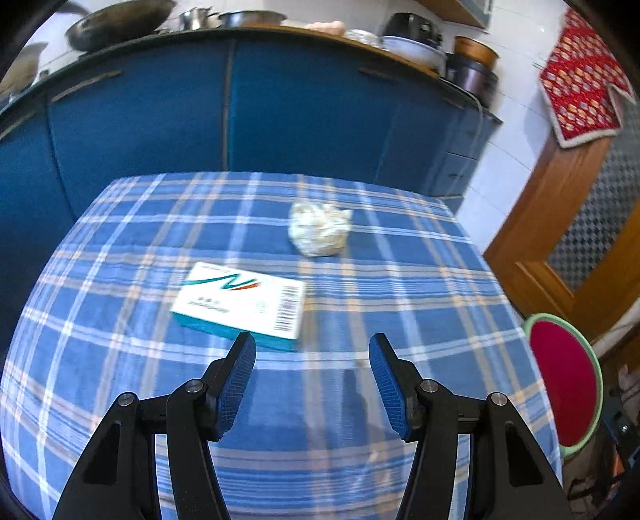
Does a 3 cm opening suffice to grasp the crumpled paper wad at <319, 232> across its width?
No.

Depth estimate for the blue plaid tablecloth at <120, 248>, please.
20.0 cm.

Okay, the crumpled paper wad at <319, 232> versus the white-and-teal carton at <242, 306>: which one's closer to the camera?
The white-and-teal carton.

